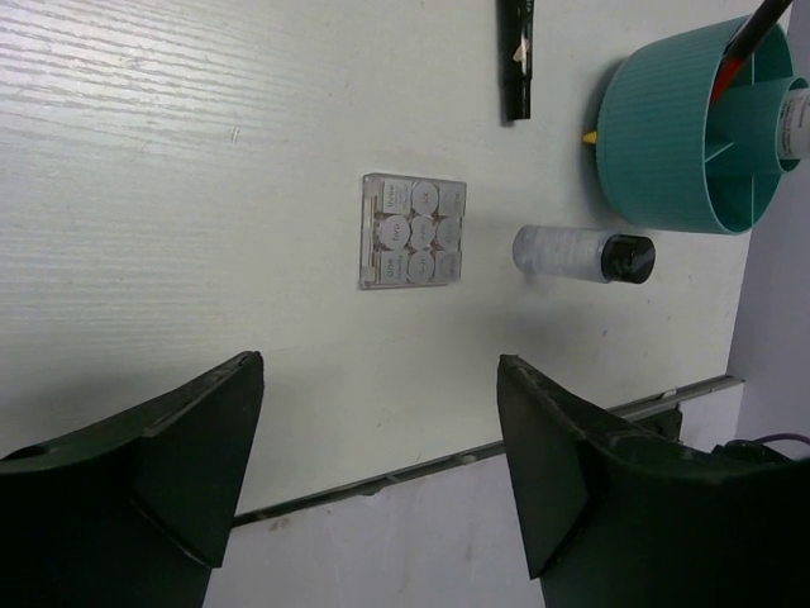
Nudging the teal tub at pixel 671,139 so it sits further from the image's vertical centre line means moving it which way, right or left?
right
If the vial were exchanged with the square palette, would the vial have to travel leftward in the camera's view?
yes
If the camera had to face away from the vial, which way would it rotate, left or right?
left
